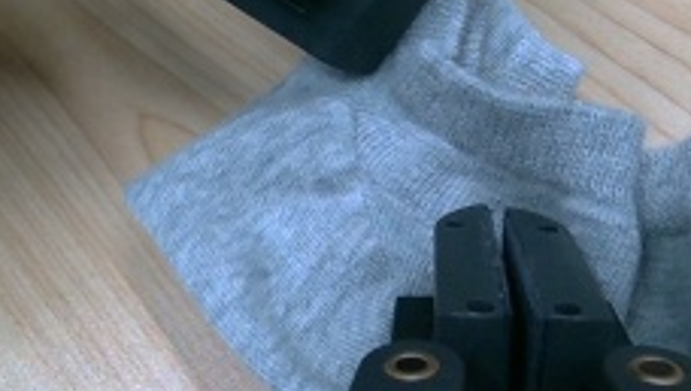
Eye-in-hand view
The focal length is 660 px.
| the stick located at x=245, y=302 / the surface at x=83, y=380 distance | not visible |
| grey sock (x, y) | x=407, y=228 |
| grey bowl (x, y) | grey bowl not found |
